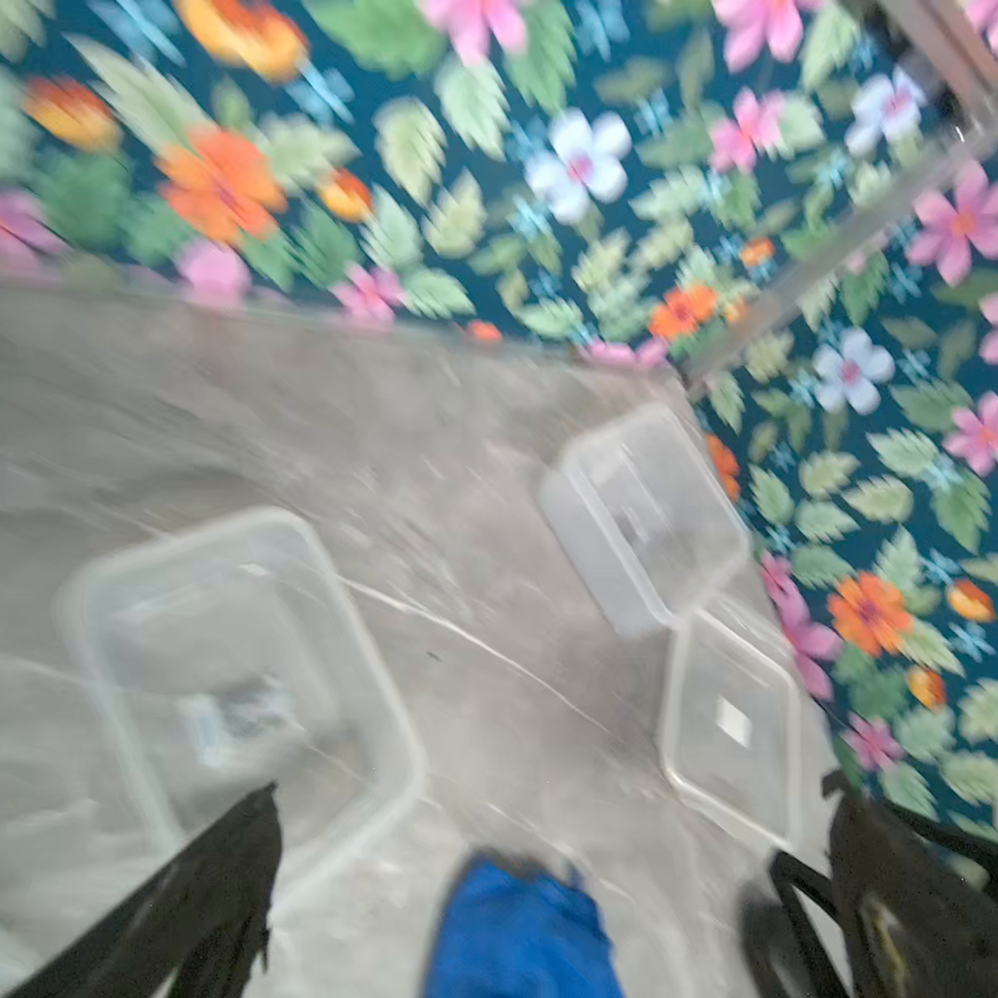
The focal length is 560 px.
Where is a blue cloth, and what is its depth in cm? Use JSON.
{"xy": [523, 944], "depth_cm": 34.5}
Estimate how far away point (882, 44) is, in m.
0.47
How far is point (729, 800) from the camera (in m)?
0.51
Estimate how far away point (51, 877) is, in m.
0.26
